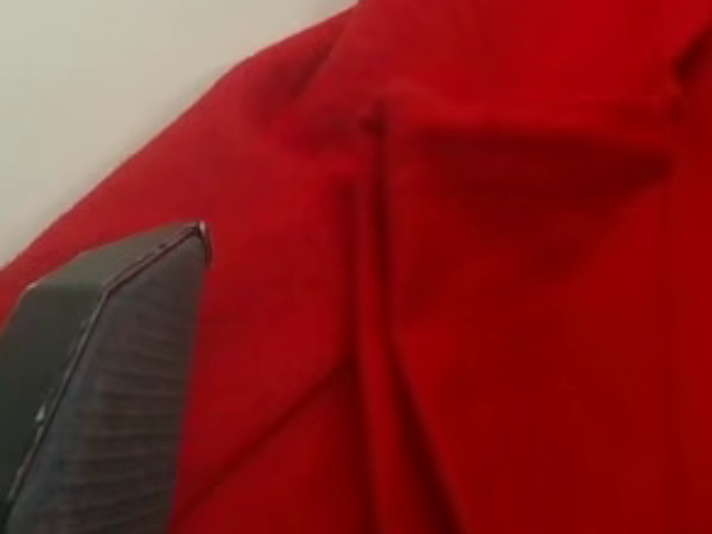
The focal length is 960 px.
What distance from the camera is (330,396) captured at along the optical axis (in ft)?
0.400

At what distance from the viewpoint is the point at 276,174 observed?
0.437ft

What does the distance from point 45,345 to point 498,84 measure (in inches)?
3.94

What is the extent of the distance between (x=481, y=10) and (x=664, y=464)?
80mm

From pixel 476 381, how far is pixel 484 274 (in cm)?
1.7

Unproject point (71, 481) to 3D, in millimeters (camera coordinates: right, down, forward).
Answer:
(-19, 14, 68)

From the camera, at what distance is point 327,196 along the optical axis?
13.4cm

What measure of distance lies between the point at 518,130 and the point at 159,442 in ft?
0.251

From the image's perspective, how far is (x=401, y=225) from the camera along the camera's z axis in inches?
5.13

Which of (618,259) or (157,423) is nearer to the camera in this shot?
(157,423)

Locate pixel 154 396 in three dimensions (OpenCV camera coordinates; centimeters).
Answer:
(-1.7, 1.1, 8.5)

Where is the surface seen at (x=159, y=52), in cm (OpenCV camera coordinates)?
(-2.9, -3.1, 14.0)

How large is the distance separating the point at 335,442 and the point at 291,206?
33mm

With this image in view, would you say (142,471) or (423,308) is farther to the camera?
(423,308)

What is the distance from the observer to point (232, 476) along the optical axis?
0.115 m

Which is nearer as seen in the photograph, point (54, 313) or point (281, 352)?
point (54, 313)

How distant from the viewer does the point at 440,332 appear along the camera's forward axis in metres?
0.127

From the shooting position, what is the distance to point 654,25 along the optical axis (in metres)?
0.168

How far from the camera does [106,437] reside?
0.074m

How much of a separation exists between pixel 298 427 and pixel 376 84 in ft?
0.178

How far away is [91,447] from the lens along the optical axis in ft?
0.234
